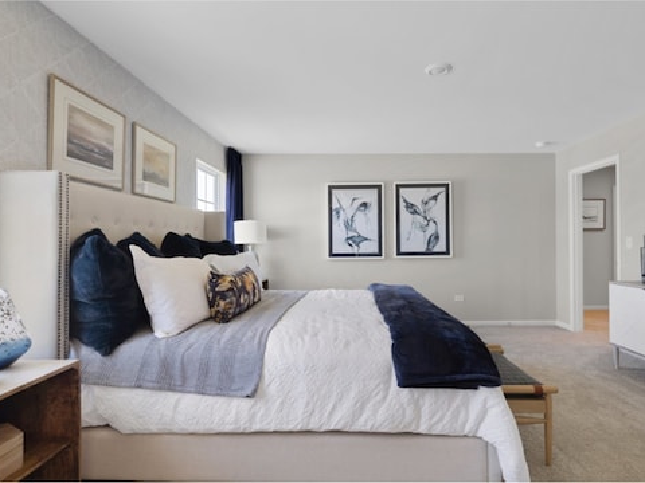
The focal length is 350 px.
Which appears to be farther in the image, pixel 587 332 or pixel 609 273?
pixel 609 273

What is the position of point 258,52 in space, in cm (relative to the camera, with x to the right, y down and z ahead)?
(-40, -121, 225)

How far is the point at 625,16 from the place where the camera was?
1.76 meters

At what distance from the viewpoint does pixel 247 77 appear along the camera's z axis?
259cm

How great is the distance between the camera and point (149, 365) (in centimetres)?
154

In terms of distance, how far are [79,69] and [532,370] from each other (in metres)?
3.94

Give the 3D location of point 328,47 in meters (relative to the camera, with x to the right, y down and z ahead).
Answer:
(0.05, -1.21, 2.16)

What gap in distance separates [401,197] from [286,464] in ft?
12.0

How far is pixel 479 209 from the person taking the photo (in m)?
4.52

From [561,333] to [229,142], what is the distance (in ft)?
15.1

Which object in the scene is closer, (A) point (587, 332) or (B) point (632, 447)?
(B) point (632, 447)

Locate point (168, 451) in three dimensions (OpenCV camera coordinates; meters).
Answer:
(-0.64, 0.89, 1.53)

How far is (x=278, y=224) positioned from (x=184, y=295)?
299cm

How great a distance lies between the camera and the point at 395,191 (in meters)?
4.56

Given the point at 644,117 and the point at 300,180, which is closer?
the point at 644,117

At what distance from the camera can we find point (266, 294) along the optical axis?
2889mm

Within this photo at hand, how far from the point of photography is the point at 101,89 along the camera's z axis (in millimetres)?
2337

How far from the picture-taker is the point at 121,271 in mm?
1686

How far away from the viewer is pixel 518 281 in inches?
176

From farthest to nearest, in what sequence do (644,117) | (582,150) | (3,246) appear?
(582,150) > (644,117) > (3,246)

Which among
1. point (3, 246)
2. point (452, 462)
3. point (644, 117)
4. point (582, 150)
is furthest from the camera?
point (582, 150)

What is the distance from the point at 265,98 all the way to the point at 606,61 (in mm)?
2497

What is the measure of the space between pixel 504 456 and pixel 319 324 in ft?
3.12
